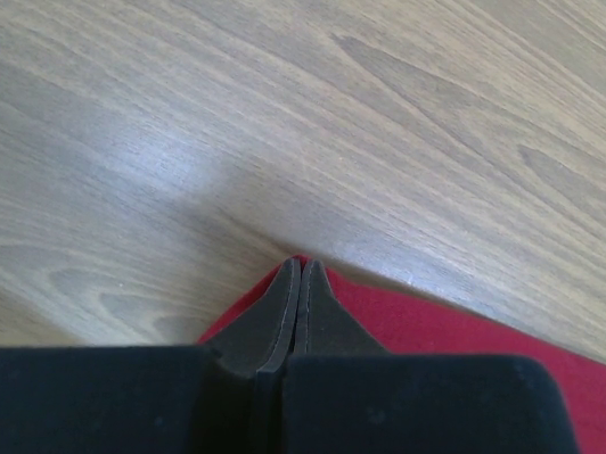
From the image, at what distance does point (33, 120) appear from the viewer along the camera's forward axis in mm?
204

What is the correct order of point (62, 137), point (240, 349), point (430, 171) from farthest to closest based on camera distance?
point (430, 171)
point (62, 137)
point (240, 349)

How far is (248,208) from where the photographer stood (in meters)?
0.223

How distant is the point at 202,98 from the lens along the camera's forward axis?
0.216m

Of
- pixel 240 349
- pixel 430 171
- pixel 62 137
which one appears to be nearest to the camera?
pixel 240 349

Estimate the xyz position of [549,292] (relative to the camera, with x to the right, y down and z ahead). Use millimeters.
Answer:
(146, 39, 257)

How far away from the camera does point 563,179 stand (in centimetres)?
25.4

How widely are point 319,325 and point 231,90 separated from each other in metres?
0.160

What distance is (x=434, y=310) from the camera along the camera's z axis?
24.3cm

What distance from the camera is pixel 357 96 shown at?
0.753ft

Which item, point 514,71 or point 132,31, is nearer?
point 132,31

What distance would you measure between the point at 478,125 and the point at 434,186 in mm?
43

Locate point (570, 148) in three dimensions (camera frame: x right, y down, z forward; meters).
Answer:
(0.158, -0.047, 0.254)

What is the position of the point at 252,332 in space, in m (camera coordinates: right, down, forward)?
(-0.010, 0.020, 0.086)

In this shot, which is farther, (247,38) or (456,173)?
(456,173)

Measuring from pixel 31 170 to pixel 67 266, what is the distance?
4.7 cm

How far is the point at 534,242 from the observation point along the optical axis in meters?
0.253

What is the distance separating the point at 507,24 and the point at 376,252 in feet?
0.490

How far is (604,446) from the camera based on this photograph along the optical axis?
27.0 centimetres

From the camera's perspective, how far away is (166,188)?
21.6cm

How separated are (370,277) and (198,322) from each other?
91 millimetres

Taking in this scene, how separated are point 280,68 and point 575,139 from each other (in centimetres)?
17.8

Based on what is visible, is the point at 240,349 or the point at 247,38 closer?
the point at 240,349
